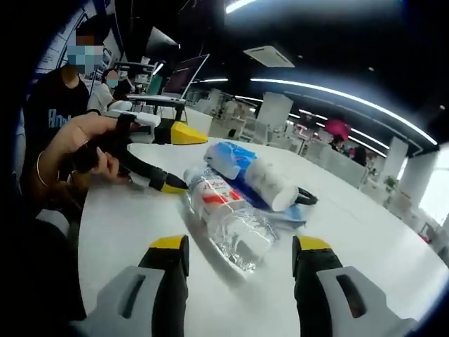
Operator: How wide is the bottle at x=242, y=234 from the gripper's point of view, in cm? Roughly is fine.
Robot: 6 centimetres
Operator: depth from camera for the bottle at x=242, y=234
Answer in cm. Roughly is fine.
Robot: 13 centimetres
